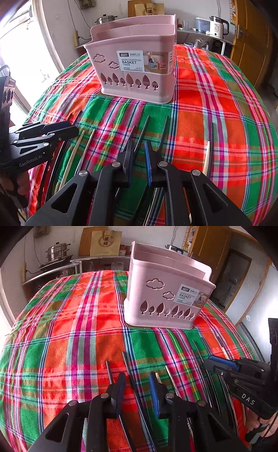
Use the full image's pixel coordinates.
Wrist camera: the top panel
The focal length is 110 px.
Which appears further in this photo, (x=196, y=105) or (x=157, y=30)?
(x=196, y=105)

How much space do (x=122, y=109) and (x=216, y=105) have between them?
0.548 feet

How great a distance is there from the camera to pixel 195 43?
3.068 feet

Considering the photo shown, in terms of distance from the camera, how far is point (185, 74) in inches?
8.66

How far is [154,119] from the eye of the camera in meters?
0.156

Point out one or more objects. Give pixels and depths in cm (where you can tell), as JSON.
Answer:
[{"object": "kettle", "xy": [217, 25]}, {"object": "wooden door", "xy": [252, 43]}, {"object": "black chopstick", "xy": [143, 129], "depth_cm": 14.6}, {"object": "pale chopstick", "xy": [206, 156], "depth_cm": 10.9}]

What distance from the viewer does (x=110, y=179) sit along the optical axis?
0.059 m

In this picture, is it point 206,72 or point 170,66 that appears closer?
point 170,66

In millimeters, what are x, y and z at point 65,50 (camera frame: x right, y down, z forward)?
(-891, -817, 895)

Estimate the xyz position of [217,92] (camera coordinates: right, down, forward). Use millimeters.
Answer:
(163, -50, 172)

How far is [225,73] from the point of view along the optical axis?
0.721 feet

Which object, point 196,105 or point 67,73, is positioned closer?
point 196,105

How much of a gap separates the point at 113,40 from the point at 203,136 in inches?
7.07

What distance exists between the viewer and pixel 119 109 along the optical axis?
176mm

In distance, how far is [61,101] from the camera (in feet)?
0.731

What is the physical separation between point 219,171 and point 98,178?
0.455 ft

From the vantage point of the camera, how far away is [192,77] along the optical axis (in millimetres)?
208

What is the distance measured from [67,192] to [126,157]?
0.057 meters
